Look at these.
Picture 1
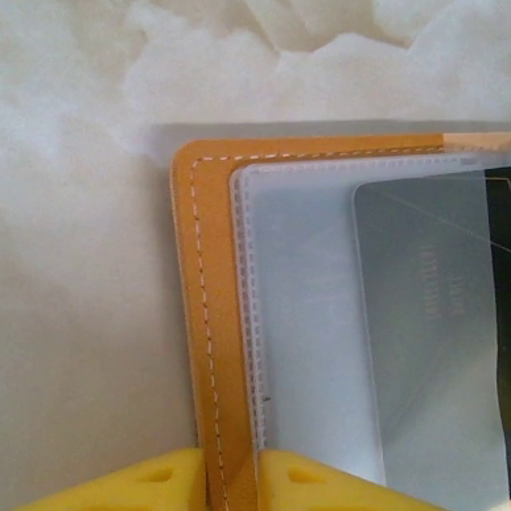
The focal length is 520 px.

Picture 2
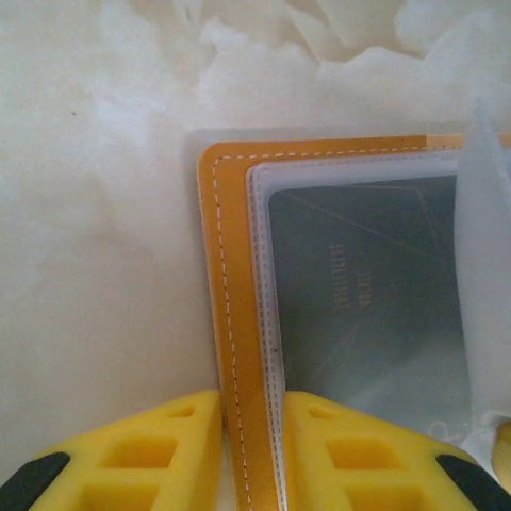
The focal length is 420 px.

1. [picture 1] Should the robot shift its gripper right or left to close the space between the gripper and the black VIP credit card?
right
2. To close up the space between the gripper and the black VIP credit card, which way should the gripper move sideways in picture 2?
right
